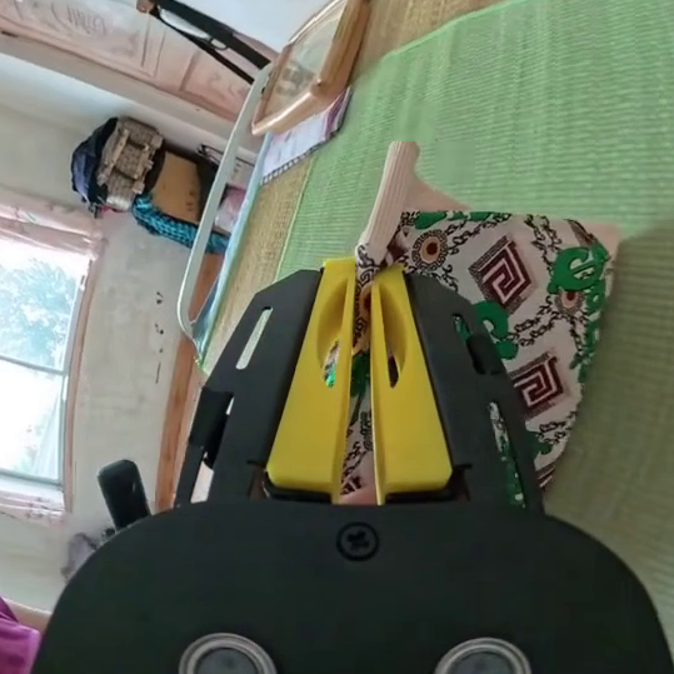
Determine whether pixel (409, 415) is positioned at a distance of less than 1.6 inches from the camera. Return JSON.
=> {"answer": false}
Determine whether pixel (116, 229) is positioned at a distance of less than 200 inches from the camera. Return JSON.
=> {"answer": true}
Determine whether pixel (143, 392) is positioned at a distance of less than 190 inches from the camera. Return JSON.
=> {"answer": true}
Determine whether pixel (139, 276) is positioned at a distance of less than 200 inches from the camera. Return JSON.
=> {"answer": true}
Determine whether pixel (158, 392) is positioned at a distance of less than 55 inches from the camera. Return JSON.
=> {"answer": false}
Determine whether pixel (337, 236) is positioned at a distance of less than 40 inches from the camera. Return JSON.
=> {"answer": true}
